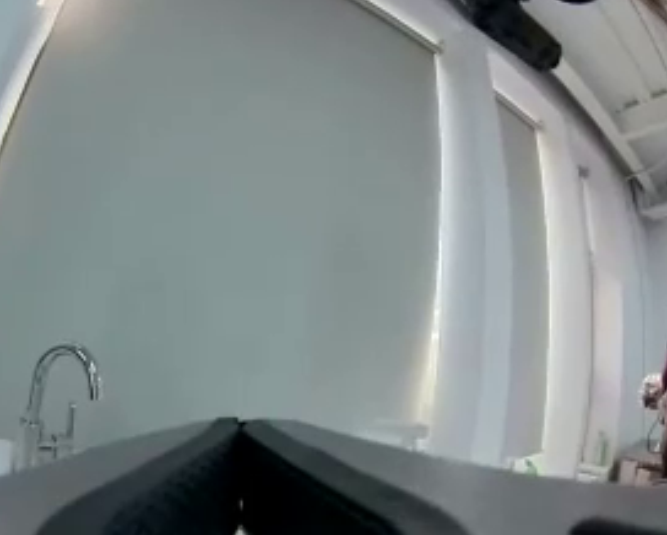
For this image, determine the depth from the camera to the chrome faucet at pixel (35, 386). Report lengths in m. About 0.462 metres.
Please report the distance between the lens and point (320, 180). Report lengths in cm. About 119.4 centimetres.
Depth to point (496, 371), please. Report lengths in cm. About 142.3 centimetres.
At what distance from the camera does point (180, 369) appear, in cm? About 85.4 centimetres.
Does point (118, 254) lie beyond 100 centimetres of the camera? No.
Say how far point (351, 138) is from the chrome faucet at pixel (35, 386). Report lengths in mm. About 1210 millimetres.
